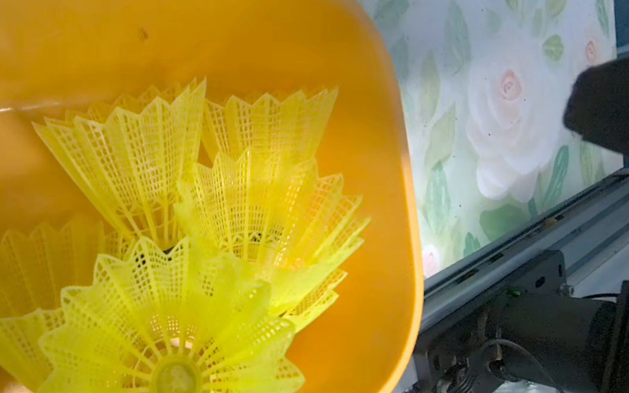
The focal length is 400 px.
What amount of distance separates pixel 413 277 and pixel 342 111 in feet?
0.244

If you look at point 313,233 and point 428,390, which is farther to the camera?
point 428,390

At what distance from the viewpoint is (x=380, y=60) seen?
6.90 inches

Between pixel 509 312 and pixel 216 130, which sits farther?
pixel 509 312

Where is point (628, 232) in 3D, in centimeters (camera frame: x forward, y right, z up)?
(54.2, 32.3, -4.3)

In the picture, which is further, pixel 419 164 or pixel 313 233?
pixel 419 164

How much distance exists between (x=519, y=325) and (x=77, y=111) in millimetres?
325

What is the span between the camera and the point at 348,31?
17.1 cm

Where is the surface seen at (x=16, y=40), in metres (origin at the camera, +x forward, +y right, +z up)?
(0.107, -0.089, 0.045)

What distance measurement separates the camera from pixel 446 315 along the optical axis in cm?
31.4

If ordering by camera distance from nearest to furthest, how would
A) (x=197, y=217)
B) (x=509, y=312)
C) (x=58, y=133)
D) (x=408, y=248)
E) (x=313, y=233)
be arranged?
(x=58, y=133), (x=197, y=217), (x=313, y=233), (x=408, y=248), (x=509, y=312)

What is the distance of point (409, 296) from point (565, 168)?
33.2cm

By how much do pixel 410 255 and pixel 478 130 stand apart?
0.205m

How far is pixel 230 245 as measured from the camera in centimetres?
15.3

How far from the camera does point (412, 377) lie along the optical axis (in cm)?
29.8

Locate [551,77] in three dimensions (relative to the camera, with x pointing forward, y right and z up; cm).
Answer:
(44.2, 19.7, 9.3)

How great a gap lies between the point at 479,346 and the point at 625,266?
295mm

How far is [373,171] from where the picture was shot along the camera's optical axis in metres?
0.190

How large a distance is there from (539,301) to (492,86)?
0.158 metres

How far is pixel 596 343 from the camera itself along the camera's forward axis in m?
0.298

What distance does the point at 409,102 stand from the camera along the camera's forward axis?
0.308 metres

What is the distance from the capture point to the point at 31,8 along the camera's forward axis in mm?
99

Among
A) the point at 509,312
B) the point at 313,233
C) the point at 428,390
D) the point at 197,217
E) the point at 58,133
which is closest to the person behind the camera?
the point at 58,133
